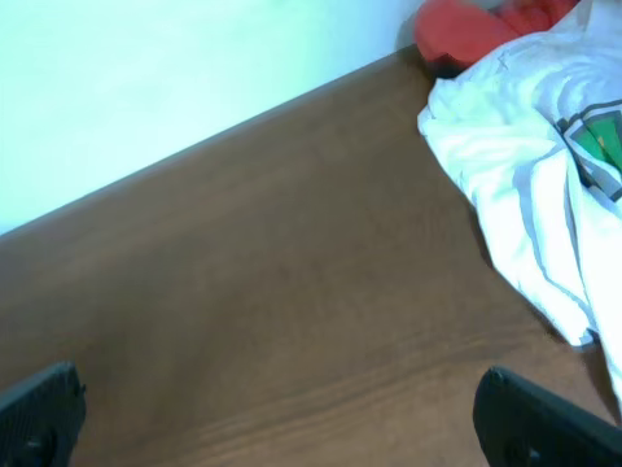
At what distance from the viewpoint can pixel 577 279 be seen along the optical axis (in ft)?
1.15

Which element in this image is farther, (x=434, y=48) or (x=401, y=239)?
(x=434, y=48)

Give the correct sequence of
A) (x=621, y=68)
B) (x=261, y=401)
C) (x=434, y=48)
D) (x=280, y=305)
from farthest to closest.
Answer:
1. (x=434, y=48)
2. (x=621, y=68)
3. (x=280, y=305)
4. (x=261, y=401)

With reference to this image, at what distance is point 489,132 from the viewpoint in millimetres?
472

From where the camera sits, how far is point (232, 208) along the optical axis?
0.52 metres

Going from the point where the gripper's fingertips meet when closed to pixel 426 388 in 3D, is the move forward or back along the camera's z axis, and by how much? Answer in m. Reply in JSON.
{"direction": "forward", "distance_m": 0.257}

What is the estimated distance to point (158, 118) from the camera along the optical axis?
1.828 feet

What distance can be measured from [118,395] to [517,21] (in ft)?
2.10

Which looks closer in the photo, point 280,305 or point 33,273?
point 280,305

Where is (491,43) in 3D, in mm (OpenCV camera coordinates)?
(221, -233, 530)

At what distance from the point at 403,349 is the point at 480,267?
10.6 cm

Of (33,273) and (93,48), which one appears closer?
(93,48)

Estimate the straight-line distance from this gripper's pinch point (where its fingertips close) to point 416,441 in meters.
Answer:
0.28

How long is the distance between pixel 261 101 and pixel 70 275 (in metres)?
0.35

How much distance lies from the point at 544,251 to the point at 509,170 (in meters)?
0.10

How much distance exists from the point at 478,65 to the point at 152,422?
536 millimetres

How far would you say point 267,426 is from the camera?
365 mm

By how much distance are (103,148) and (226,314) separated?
0.31 m

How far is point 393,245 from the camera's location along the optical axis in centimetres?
43.6

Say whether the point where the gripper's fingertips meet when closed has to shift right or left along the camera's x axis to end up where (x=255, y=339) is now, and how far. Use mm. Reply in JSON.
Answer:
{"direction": "left", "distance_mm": 47}

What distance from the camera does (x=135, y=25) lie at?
465 millimetres

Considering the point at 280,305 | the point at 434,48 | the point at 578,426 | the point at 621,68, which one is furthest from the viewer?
the point at 434,48

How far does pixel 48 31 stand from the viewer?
43.9 centimetres

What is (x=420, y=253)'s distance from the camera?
1.390 ft

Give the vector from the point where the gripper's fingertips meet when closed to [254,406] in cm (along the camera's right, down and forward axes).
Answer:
(-4.4, 12.2, 28.2)

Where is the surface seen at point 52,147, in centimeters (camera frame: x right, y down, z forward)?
(-34.6, -11.5, 53.4)

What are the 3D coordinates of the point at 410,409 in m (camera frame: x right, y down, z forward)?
(0.079, 0.142, 0.346)
